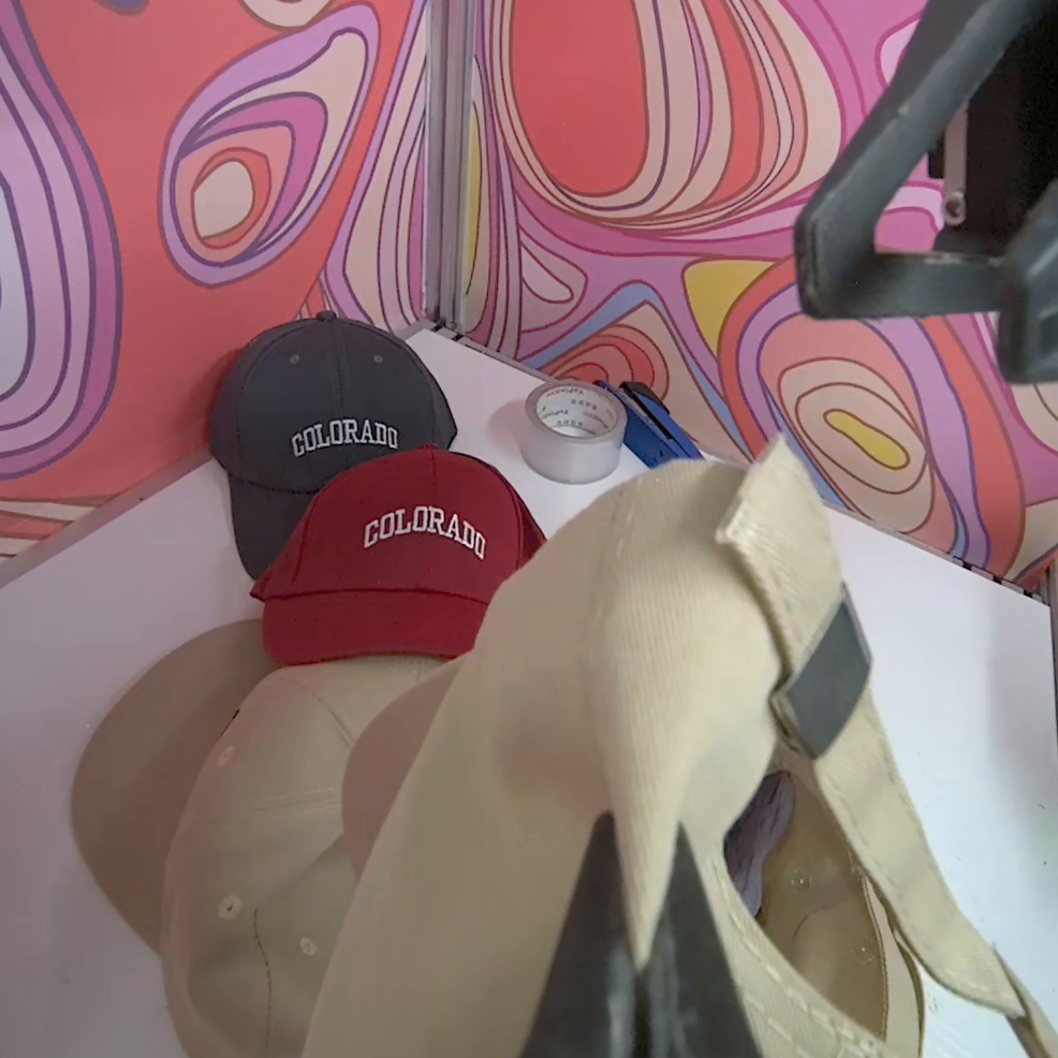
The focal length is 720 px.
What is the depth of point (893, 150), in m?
0.119
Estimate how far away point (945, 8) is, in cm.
13.2
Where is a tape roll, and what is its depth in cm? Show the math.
Location: (576, 432)
Opposite edges: (520, 423), (624, 441)
Apparent size = √((624 - 520)² + (441 - 423)²) = 106 px
True size ≈ 9.8 cm
Distance = focal length · true size / apparent size = 720 · 9.8 / 106 = 66.6 cm
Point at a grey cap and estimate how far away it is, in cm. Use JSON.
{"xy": [319, 410], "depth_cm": 55.9}
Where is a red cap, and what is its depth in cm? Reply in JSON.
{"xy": [411, 553], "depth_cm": 46.1}
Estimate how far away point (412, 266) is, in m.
0.840
